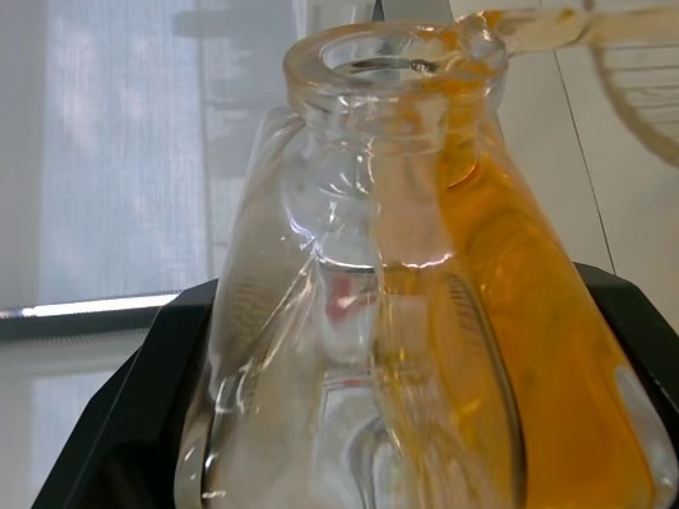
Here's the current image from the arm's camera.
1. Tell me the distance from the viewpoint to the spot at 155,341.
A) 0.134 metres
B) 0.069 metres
B
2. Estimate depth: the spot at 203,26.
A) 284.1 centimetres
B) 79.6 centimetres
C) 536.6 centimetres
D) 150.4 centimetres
B
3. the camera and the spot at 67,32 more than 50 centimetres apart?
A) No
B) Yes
B
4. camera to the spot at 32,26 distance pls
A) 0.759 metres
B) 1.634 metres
A
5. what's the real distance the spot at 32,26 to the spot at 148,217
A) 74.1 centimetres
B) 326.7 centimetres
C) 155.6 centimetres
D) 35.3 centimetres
D
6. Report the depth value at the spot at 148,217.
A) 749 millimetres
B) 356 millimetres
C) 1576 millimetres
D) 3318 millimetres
A
